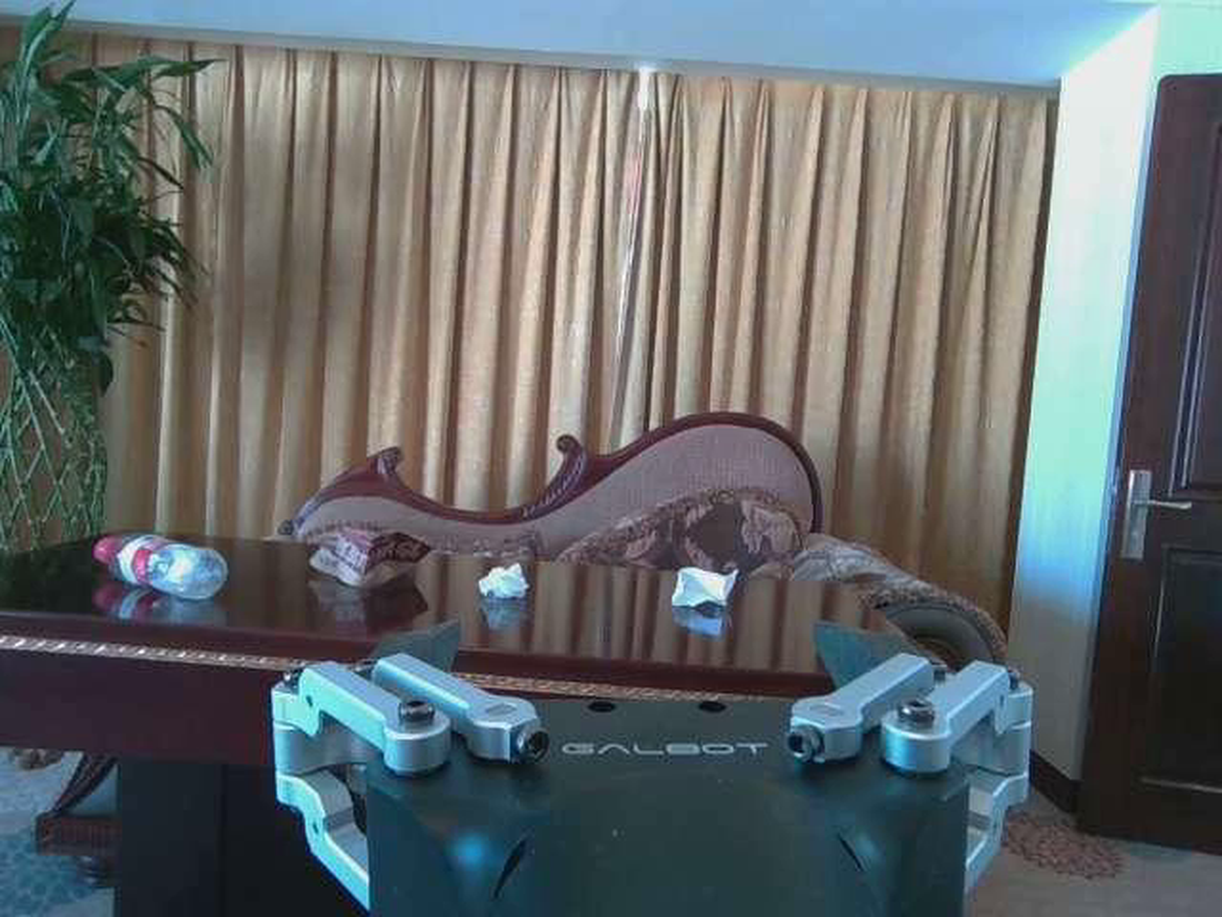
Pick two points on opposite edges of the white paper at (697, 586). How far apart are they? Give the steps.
Physical size ≈ 7.5 cm
Edges: (676, 586), (732, 586)
Apparent size = 732 − 676 = 56 px
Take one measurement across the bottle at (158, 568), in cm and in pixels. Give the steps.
Physical size ≈ 5.7 cm
Edges: (154, 587), (166, 538)
Apparent size = √((166 − 154)² + (587 − 538)²) = 50 px
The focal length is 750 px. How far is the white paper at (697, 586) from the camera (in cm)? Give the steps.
Depth = focal length × physical size ÷ apparent size = 750 × 7.5 ÷ 56 = 100.4 cm
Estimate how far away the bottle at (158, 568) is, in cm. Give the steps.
Depth = focal length × physical size ÷ apparent size = 750 × 5.7 ÷ 50 = 85.5 cm
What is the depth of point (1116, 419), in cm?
203.5
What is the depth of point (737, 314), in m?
2.907
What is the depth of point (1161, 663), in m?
1.969
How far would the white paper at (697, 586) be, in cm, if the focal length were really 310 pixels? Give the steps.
Depth = focal length × physical size ÷ apparent size = 310 × 7.5 ÷ 56 = 41.5 cm
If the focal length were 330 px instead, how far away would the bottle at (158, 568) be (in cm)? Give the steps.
Depth = focal length × physical size ÷ apparent size = 330 × 5.7 ÷ 50 = 37.6 cm
